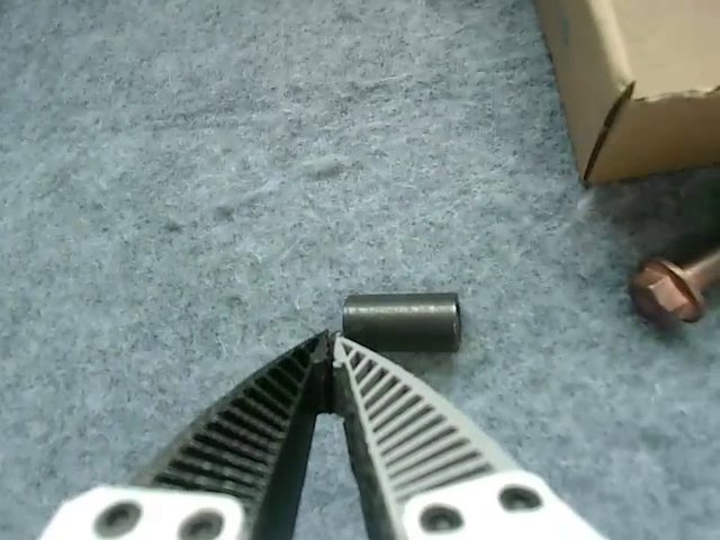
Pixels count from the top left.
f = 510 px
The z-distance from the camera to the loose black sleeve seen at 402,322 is 14.7cm.
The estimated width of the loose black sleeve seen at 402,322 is 1.7cm.
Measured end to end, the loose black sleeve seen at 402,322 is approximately 3.5cm.
